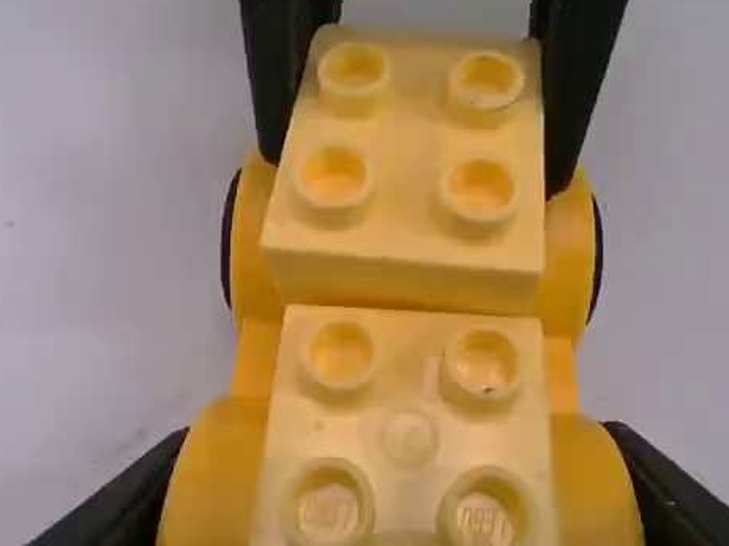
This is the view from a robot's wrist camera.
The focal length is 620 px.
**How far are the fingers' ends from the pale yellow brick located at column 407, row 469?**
About 3 centimeters

